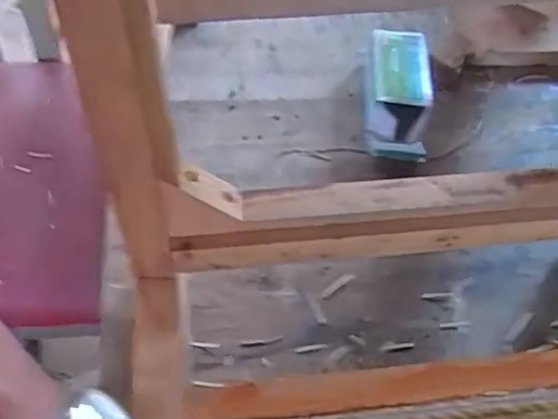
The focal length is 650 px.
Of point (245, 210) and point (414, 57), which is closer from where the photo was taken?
point (245, 210)

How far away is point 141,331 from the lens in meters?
0.495

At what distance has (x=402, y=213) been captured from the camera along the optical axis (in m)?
0.531

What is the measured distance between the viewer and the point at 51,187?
0.981 m

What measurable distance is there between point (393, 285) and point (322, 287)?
0.076 m

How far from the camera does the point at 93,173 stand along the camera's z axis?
0.982 m

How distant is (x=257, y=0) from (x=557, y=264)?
0.462 meters

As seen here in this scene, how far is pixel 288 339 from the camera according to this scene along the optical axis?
64.5 centimetres

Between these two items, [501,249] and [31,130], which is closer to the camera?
[501,249]

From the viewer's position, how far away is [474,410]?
48.2cm

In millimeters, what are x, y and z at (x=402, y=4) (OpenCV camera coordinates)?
(88, -146, 464)

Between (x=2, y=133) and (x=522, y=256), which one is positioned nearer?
(x=522, y=256)

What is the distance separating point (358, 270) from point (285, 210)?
195mm

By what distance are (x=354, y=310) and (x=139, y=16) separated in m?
0.417

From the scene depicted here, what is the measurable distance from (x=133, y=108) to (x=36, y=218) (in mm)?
632

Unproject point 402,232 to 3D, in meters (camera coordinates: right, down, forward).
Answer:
(0.101, 0.019, 0.529)

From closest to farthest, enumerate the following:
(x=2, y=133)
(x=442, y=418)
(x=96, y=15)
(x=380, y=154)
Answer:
(x=96, y=15) → (x=442, y=418) → (x=380, y=154) → (x=2, y=133)

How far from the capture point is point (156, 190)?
0.451 meters

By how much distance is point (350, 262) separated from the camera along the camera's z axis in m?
0.696

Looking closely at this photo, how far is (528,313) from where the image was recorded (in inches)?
26.48

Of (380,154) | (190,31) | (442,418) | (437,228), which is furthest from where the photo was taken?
(190,31)

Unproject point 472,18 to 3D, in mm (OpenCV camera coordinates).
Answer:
(265, -260, 886)

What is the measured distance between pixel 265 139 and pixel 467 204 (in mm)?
308
